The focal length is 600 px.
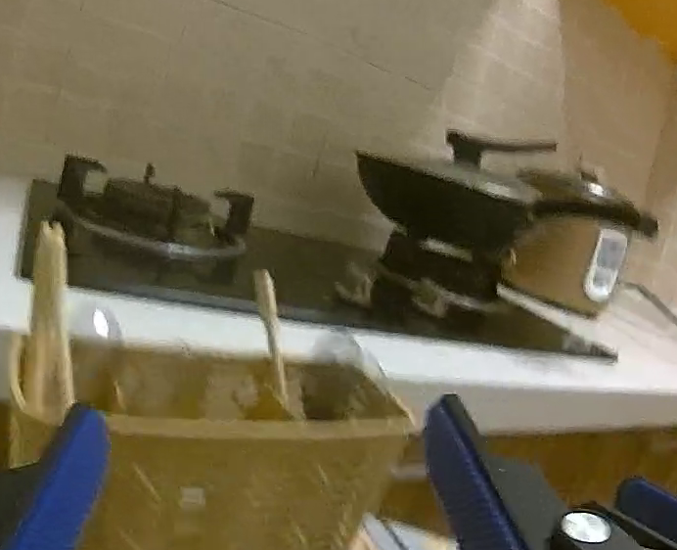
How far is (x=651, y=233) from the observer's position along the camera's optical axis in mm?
582

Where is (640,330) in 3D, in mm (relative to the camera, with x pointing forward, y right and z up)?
(1054, 584, -107)

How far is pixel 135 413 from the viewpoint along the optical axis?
0.285 meters

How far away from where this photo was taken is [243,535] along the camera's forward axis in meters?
0.260

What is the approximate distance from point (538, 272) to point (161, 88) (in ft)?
2.427

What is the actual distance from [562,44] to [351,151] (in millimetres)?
589

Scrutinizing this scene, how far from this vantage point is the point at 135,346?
0.911ft

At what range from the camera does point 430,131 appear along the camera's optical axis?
1121mm

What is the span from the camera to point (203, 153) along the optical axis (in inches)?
36.69

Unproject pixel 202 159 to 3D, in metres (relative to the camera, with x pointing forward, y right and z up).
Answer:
(0.934, -0.216, 0.186)

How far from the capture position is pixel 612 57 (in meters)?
1.309

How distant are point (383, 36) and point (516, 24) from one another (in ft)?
1.094

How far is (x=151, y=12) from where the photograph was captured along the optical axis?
82.3 cm

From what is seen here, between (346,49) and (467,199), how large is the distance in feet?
1.345

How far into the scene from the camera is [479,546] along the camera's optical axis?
3.54 inches

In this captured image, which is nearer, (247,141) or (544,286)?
(247,141)

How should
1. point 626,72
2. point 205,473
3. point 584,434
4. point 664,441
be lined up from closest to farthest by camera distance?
1. point 205,473
2. point 584,434
3. point 664,441
4. point 626,72

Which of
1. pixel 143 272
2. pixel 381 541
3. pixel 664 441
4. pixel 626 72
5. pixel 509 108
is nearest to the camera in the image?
pixel 381 541

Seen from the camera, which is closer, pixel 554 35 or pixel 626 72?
pixel 554 35

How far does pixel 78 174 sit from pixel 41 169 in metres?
0.272

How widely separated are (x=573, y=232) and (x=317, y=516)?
35.69 inches

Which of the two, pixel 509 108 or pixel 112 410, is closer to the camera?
pixel 112 410

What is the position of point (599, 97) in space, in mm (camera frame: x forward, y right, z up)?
(1319, 640, 420)
